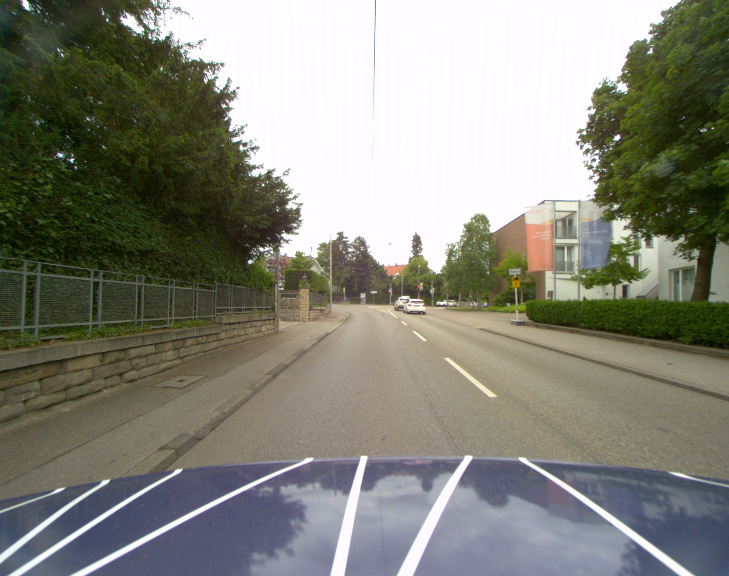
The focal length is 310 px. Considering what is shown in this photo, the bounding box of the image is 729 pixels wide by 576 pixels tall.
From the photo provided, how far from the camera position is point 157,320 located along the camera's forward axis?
617 cm

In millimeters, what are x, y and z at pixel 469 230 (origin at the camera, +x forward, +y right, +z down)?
(37202, 12484, -6751)

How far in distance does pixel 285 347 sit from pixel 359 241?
6689 centimetres

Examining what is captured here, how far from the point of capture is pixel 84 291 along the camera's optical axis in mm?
4426

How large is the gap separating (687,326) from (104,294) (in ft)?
44.7

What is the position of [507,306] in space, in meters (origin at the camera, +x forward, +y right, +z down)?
(29.82, 13.86, 1.82)

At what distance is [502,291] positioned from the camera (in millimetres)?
31521

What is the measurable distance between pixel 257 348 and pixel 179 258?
380 centimetres

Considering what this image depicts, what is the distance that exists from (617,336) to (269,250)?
12.6m

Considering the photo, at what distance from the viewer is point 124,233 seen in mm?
5079

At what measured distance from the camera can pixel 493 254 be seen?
35.3 metres

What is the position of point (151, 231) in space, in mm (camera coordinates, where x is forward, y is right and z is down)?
(5736, -3917, -1018)

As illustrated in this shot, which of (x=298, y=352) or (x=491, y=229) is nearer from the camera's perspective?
(x=298, y=352)

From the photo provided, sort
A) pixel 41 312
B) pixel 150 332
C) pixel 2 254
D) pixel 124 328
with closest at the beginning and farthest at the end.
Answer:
1. pixel 2 254
2. pixel 41 312
3. pixel 124 328
4. pixel 150 332

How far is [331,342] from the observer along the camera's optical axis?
11742mm

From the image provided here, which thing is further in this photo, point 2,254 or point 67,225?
point 67,225

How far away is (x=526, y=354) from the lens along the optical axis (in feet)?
29.7

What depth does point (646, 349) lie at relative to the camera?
9280 millimetres

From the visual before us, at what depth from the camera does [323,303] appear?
24.8 m

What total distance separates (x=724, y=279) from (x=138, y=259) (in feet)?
81.4

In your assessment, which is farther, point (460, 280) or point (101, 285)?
point (460, 280)

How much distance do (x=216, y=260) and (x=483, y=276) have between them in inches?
1372

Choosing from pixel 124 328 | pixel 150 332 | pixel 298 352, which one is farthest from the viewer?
pixel 298 352
